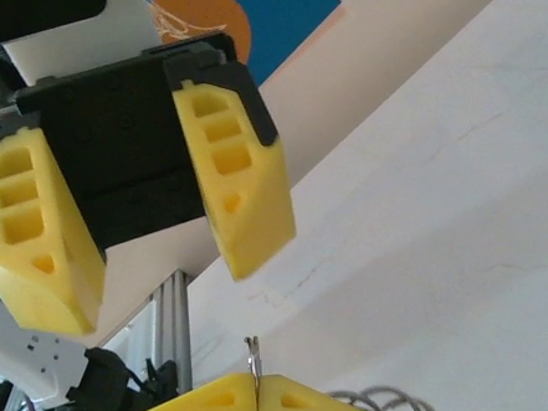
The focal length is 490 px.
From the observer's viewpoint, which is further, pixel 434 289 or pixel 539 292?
pixel 434 289

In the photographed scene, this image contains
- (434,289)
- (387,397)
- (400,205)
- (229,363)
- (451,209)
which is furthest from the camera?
(229,363)

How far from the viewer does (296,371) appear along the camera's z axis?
0.50 meters

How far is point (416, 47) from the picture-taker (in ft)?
2.49

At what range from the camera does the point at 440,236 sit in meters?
0.48

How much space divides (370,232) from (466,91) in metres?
0.21

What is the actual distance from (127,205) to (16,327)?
1.251 feet

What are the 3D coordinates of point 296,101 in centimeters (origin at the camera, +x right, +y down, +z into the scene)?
(3.3, -16.0, 76.2)

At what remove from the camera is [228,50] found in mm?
188

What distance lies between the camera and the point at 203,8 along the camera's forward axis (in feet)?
2.22

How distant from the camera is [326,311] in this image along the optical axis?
52.7cm

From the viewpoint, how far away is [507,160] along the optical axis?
0.48m

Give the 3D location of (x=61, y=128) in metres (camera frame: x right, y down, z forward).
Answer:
(-0.074, -0.027, 0.168)

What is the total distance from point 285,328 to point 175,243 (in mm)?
343

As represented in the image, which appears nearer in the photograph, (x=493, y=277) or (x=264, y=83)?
(x=493, y=277)

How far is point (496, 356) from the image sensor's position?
0.36 meters

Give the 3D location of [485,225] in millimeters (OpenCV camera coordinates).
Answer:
(191, 18, 449)

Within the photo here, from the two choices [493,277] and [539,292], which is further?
[493,277]

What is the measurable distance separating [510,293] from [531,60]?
29.3 cm

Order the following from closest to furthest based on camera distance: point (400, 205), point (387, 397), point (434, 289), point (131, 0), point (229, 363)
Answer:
point (131, 0) < point (387, 397) < point (434, 289) < point (400, 205) < point (229, 363)

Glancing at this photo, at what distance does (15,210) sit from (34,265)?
19 mm

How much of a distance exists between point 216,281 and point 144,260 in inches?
6.70

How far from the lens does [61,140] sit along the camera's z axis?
0.559ft
